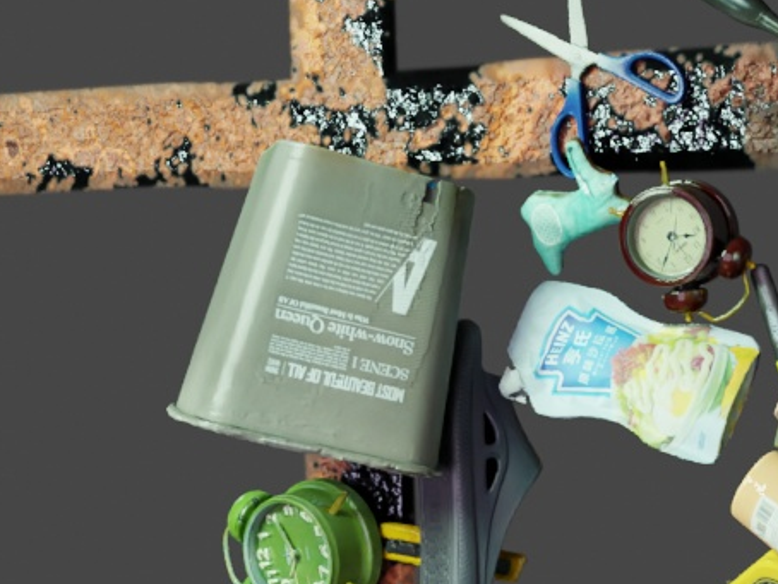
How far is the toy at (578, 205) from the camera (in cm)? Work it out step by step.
Opposite edges: (616, 176), (538, 255)
True span across the line of sight ~ 8.6 cm
Apparent span = sqrt((616 - 538)**2 + (255 - 176)**2) = 111 px
Focal length ~ 1570 px
Distance from the camera = focal length * true span / apparent span = 1570 * 8.6 / 111 = 121.6 cm
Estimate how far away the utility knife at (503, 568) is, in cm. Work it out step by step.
Opposite edges: (382, 538), (525, 562)
True span across the line of sight ~ 12.1 cm
Apparent span = sqrt((525 - 382)**2 + (562 - 538)**2) = 145 px
Distance from the camera = focal length * true span / apparent span = 1570 * 12.1 / 145 = 131.0 cm
